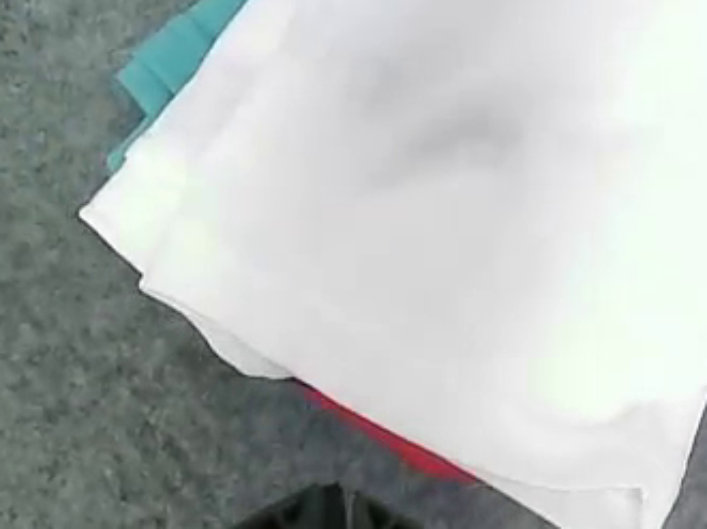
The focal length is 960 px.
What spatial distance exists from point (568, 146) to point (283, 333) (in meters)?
0.08

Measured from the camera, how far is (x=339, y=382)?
220 mm

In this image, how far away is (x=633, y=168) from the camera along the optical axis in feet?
0.75

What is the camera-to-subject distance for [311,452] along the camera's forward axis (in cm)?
28.9

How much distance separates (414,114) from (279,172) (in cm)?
3.5

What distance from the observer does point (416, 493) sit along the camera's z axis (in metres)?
0.29

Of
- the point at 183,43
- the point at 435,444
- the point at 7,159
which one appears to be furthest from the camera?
the point at 7,159

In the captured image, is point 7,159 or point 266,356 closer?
point 266,356

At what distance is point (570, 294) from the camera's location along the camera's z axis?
0.739 ft

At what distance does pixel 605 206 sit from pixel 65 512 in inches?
7.07

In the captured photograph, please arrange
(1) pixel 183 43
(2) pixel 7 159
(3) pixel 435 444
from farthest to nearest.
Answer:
(2) pixel 7 159
(1) pixel 183 43
(3) pixel 435 444

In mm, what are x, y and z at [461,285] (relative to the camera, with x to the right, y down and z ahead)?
(25, 5, 226)

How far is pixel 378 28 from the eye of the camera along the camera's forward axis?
24.3 centimetres

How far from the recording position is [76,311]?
298mm

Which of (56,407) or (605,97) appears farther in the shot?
(56,407)

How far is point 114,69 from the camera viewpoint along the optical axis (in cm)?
31.1

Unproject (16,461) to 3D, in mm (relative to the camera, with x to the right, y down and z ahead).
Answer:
(-100, 59, 290)

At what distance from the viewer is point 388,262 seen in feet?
0.75

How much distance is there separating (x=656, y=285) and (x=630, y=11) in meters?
0.07

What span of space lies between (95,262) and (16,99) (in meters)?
0.06

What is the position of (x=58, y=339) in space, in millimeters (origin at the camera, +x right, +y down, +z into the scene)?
(-89, 23, 297)

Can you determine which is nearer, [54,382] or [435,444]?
[435,444]

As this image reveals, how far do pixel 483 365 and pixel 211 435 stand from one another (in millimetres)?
104
